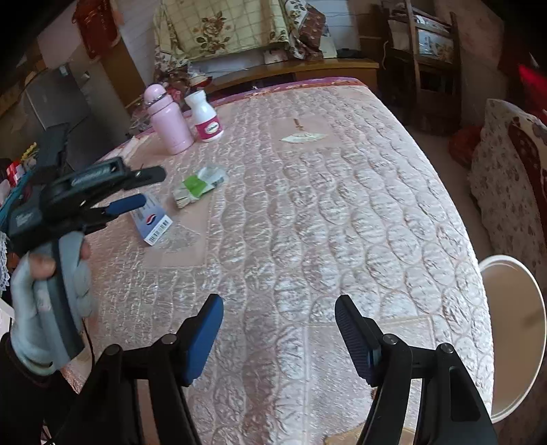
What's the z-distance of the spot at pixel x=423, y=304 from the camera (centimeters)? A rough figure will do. 14
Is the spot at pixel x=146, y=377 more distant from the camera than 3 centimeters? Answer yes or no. Yes
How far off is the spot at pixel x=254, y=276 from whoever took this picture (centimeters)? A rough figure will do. 19
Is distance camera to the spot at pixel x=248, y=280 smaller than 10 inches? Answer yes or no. Yes
